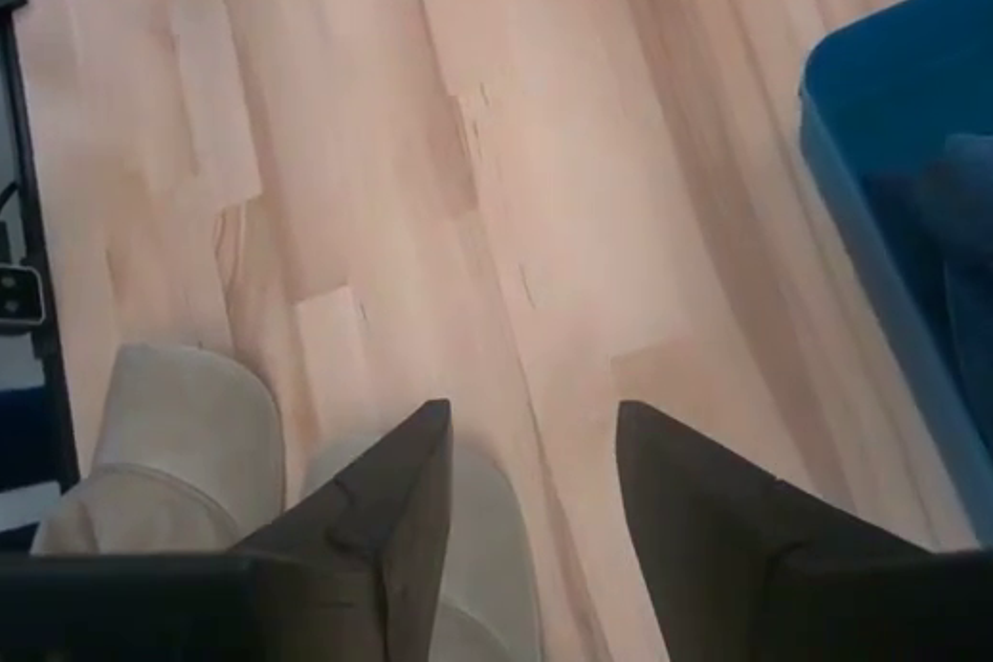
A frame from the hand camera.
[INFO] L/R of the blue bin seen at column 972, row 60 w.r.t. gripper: right
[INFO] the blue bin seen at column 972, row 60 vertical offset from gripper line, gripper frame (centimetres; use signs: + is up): 6.9
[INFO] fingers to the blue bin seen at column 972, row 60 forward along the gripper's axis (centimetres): 21.8
